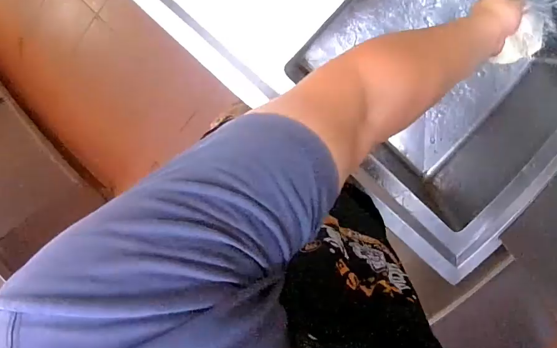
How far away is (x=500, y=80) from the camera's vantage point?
2.611ft

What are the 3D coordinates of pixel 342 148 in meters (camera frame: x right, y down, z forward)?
(0.045, -0.018, 0.269)

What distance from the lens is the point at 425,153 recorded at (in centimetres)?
88.9

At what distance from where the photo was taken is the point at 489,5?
0.390 meters

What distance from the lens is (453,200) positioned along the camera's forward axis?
759mm

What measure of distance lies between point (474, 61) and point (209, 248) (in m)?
0.361

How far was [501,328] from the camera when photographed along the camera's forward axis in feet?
1.980

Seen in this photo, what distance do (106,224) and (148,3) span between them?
0.527m

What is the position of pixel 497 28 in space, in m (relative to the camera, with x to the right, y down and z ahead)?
(0.269, -0.170, 0.388)

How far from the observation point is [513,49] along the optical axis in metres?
0.478

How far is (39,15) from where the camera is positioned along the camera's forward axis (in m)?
1.274

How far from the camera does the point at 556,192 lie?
1.891 ft

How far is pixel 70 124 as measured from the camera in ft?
5.066

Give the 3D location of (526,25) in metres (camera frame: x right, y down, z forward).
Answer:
(0.377, -0.211, 0.457)

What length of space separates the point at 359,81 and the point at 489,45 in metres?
0.220
